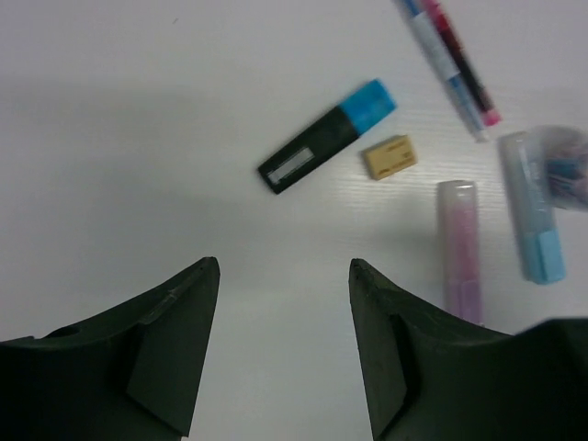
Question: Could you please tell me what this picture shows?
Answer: It shows a pale tabletop with several pen-like or marker-like items and a small tan block, seen past two dark gripper fingers at the bottom edge.

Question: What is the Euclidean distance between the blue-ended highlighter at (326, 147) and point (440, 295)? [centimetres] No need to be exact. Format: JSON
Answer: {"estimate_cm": 15}

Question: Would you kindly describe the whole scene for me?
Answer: Two dark gripper fingers reach in from the bottom corners over a plain, pale surface. A black object with a blue end lies near the centre beside a small tan block, and slender items in blue, red and pinkish-purple lie towards the right. A clear, rounded object is partly visible at the right edge, and the image is somewhat blurry.

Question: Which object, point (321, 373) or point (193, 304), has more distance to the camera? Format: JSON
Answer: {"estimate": "point (321, 373)"}

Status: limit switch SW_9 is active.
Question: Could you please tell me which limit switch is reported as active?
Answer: Limit switch SW_9.

